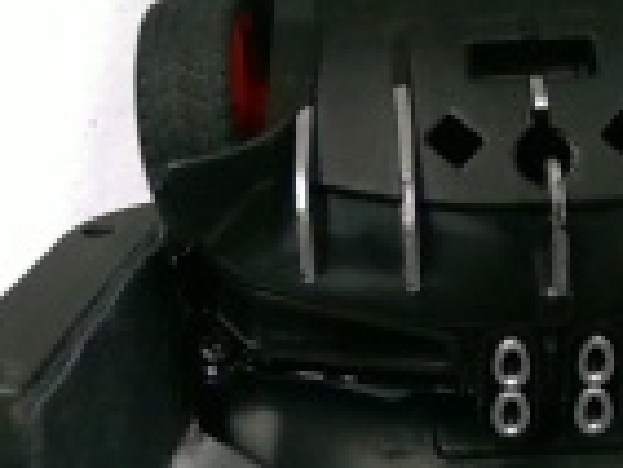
1. Depth to point (x=178, y=258), please. Report lengths in inches. Reply in plain English.
Close to 3.2 inches.
2. Find the distance between point (x=50, y=386) and the camera. Report lengths in inches. Reply in plain English.
Point (x=50, y=386) sits about 2.5 inches away.
3. What depth would a depth sensor at the camera report for point (x=417, y=165)? Report lengths in inches. Reply in plain English.
Somewhere near 2.7 inches.
4. distance from camera to point (x=408, y=174)? Report lengths in inches. Reply in plain English.
I'd say 2.6 inches.
